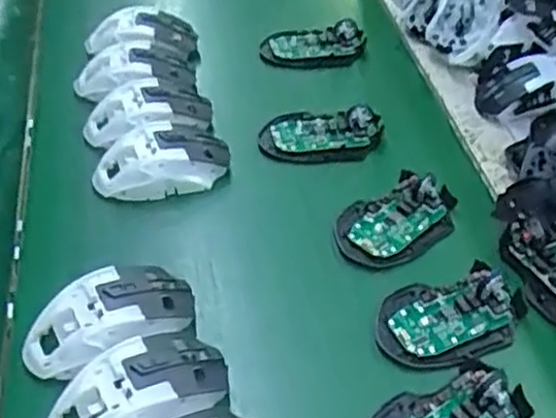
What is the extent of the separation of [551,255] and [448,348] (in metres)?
0.129

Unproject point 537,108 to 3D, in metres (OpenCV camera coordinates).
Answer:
(0.256, -0.098, 0.684)

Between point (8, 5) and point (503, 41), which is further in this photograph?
point (8, 5)

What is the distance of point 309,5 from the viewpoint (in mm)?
1082

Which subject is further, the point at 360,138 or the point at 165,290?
the point at 360,138

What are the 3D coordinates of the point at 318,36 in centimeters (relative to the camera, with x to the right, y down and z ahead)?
(4.5, -18.9, 78.9)

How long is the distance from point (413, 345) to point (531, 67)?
0.348 meters

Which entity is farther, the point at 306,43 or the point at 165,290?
the point at 306,43

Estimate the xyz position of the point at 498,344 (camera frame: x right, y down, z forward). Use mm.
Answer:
(159, 97, 488)

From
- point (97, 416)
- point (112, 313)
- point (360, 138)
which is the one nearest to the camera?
point (97, 416)

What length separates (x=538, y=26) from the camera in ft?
2.336

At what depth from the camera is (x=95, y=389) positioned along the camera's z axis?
42.6 cm

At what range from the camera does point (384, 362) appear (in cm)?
47.5

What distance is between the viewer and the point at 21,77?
724mm

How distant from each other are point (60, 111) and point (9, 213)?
0.462ft

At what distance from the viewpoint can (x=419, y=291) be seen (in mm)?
522

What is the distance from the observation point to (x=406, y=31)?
83.0 centimetres

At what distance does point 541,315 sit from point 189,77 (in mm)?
421

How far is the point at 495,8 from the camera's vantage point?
78.1 centimetres

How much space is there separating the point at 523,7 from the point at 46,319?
0.553 m

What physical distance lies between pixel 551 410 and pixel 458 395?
6.5 cm

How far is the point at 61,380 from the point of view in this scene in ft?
1.499

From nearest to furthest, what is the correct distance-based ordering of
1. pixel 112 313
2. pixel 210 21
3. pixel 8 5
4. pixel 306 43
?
pixel 112 313 < pixel 306 43 < pixel 8 5 < pixel 210 21
